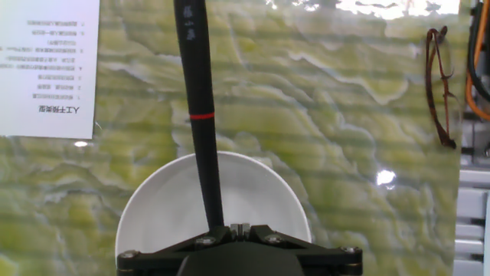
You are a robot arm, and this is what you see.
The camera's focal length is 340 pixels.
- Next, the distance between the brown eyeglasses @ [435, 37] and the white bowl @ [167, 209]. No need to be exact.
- 350 millimeters
